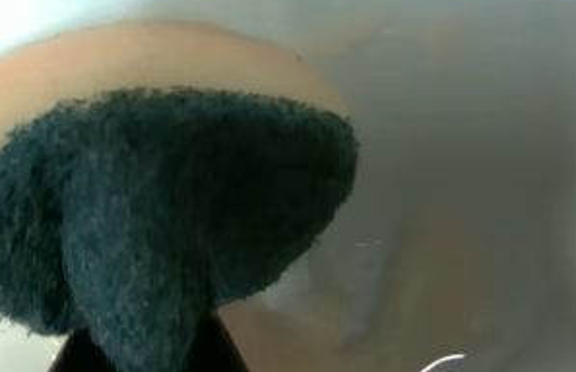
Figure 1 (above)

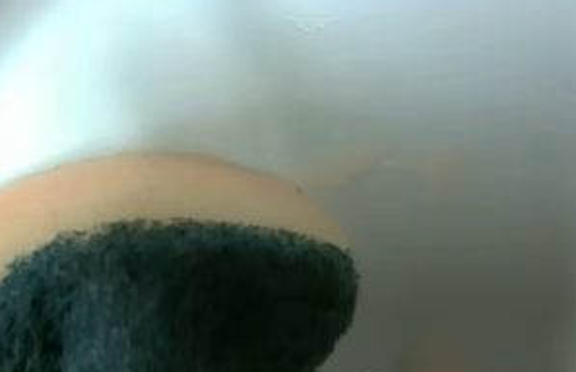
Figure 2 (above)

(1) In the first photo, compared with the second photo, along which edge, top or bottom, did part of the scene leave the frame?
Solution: Top.
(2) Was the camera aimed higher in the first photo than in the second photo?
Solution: No.
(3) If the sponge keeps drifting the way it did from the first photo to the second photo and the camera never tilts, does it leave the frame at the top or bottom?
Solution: Bottom.
